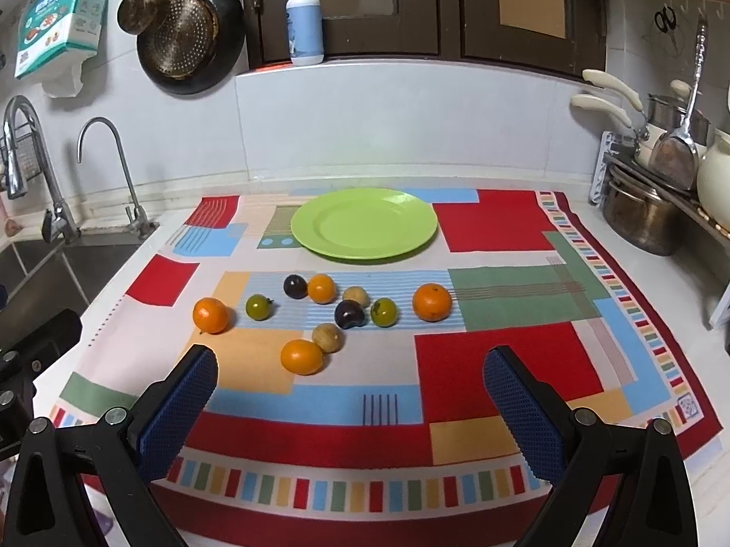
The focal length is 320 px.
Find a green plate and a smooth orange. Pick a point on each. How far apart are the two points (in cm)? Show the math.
Green plate: pixel (355, 222), depth ≈ 50.1 cm
Smooth orange: pixel (431, 300), depth ≈ 31.2 cm
Difference across the image ≈ 11.8 cm
Depth difference = 50.1 - 31.2 = 18.9 cm
Distance = √(difference across the image² + depth difference²) = √(11.8² + 18.9²) = 22.3 cm
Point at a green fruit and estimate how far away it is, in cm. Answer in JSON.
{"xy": [385, 312], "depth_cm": 31.2}
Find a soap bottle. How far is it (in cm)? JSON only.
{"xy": [303, 6], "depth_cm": 41.8}
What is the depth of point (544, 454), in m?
0.06
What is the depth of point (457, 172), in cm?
55.9
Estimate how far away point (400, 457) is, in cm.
20.5
